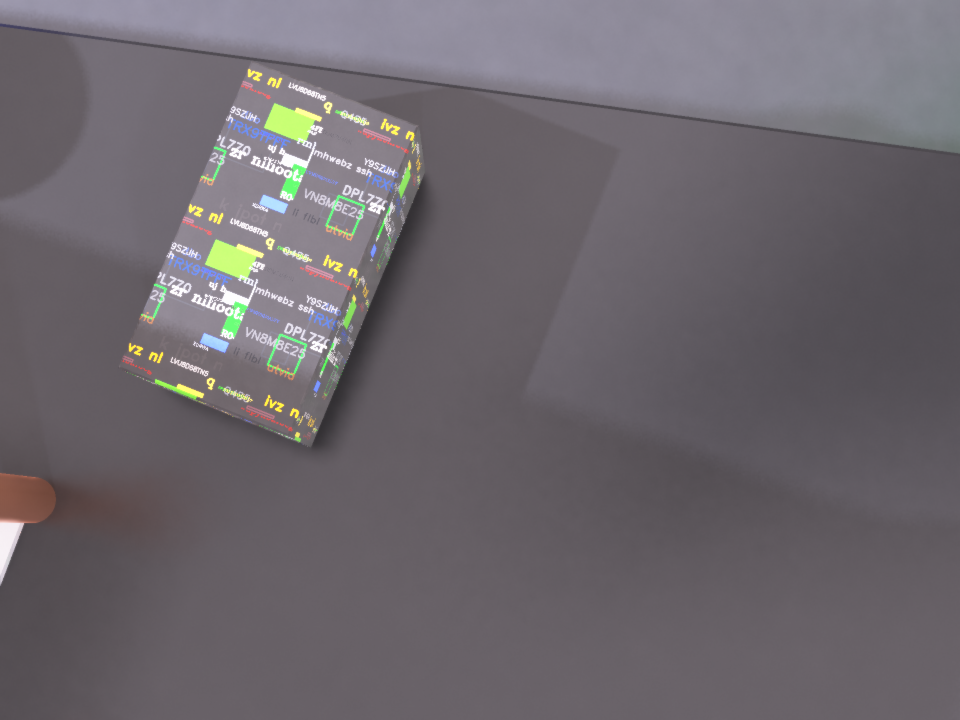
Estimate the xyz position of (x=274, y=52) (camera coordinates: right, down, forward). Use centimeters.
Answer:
(-18.6, -27.9, 124.2)

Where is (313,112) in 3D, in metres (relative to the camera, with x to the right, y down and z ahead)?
(-0.064, -0.095, 0.526)

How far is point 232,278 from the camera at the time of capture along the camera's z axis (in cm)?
51.8

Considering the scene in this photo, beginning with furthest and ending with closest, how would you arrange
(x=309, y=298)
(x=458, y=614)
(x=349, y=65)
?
(x=349, y=65)
(x=458, y=614)
(x=309, y=298)

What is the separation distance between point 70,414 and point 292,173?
15.0 cm

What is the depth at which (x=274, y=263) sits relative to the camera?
518mm

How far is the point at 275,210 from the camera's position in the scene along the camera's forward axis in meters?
0.52

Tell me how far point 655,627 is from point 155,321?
238 mm

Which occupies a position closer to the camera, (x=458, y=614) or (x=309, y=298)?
(x=309, y=298)

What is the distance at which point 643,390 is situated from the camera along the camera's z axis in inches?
22.92

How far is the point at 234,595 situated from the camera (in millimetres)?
571

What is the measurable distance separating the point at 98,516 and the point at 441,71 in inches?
29.61

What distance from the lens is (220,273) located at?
51.8 centimetres

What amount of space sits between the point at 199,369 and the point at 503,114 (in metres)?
0.18

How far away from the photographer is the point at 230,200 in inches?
20.52

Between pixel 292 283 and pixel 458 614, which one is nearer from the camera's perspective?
pixel 292 283

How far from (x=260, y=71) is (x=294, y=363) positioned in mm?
114

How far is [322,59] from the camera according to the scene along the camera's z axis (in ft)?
4.07

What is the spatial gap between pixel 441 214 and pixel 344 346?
76 mm

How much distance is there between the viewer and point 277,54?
48.89 inches

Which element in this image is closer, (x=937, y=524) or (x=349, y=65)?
(x=937, y=524)

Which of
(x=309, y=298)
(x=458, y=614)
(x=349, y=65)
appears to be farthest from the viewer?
(x=349, y=65)

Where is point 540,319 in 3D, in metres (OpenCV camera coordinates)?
(0.026, -0.017, 0.586)
